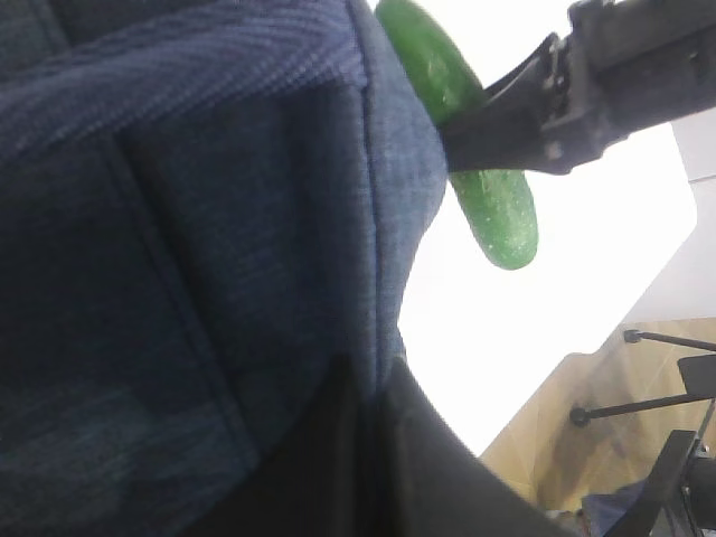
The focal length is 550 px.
(1) Would you say the spot at pixel (508,40) is behind the spot at pixel (406,514), depth-wise, from the camera's view? Return a boolean.
Solution: True
(2) What's the distance to the spot at pixel (448,357) from the camera position? A rough figure will do. Reply in plain English.
Solution: Seen from the camera, the spot at pixel (448,357) lies at a depth of 15 in.
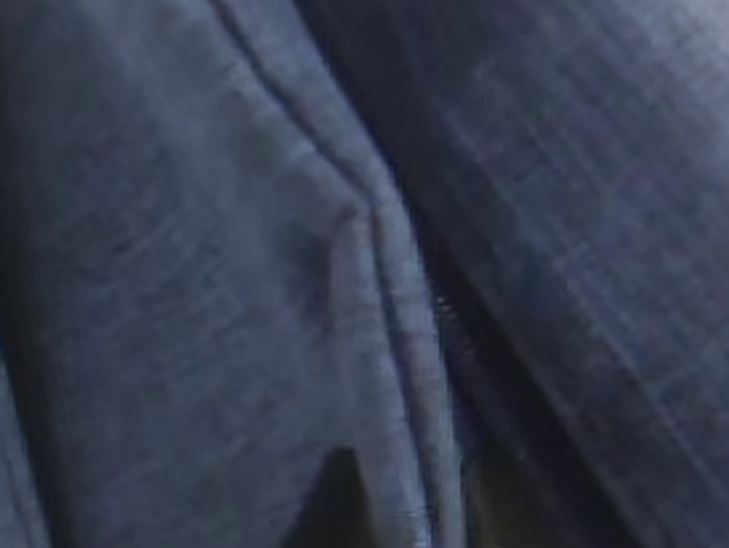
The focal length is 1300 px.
(3) What's the distance to the spot at pixel (639,198) from the camera position? A rough figure will do. Reply in plain English.
Solution: Seen from the camera, the spot at pixel (639,198) lies at a depth of 4 in.
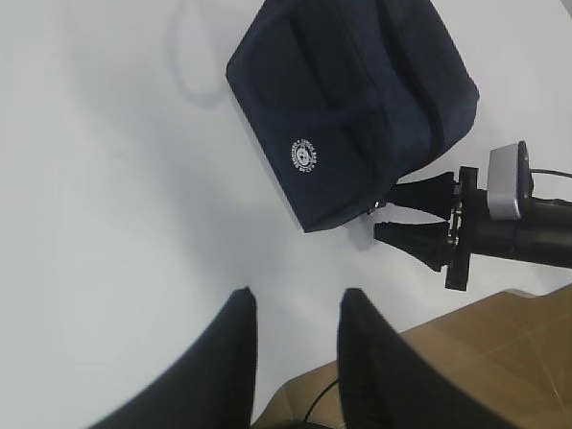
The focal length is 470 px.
(4) What's the distance to the spot at pixel (210,97) from the camera position? A rough figure will do. Reply in plain English.
Solution: Seen from the camera, the spot at pixel (210,97) lies at a depth of 21 in.
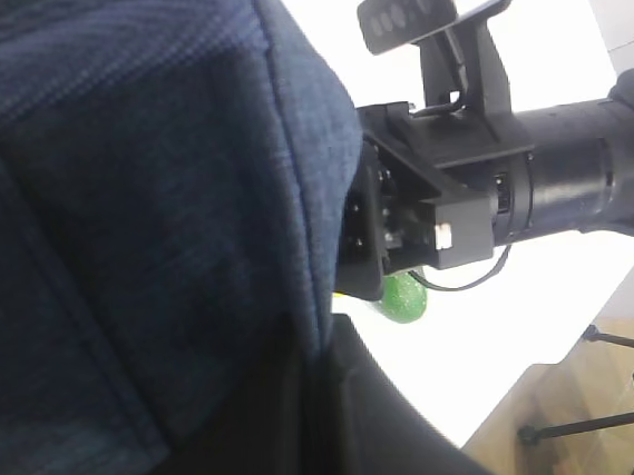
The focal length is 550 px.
(5) What's the distance to the spot at pixel (212,431) from the camera position? A rough figure will do. Reply in plain English.
Solution: Seen from the camera, the spot at pixel (212,431) lies at a depth of 3 in.
